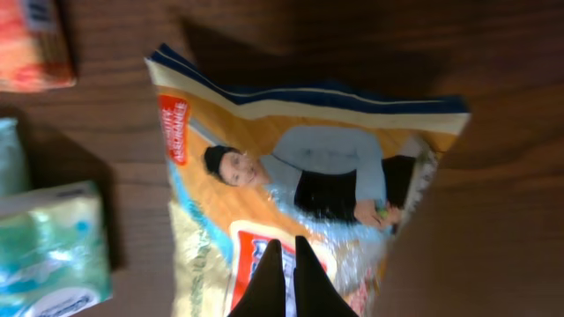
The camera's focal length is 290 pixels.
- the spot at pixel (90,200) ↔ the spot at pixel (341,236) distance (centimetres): 13.4
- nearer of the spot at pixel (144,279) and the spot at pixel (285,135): spot at pixel (285,135)
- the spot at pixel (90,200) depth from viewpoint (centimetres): 15.4
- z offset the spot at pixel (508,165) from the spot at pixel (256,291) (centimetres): 9.3
